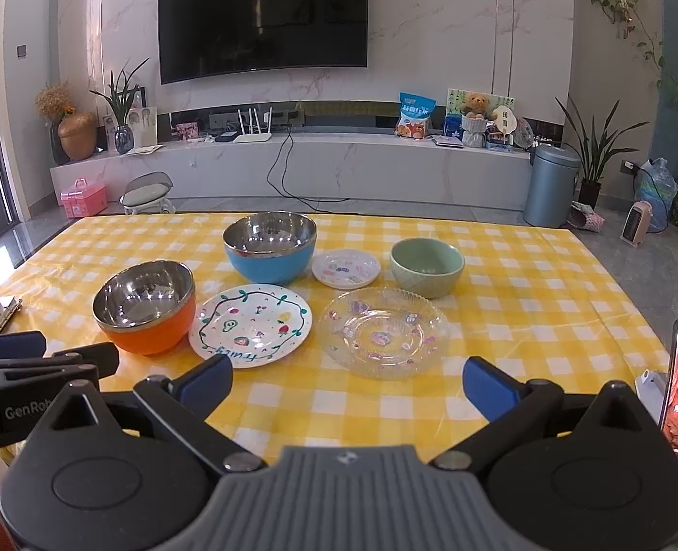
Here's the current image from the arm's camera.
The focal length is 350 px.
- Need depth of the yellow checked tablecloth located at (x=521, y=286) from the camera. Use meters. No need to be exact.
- Approximately 0.47 meters
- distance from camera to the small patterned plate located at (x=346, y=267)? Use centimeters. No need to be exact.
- Approximately 50 centimeters
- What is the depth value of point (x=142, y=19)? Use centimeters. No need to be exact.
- Approximately 145 centimeters
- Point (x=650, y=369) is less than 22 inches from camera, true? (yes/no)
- Yes
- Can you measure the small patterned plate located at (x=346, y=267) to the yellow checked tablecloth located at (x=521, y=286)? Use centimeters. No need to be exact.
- Approximately 26 centimeters
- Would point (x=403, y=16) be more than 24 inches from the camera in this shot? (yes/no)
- Yes
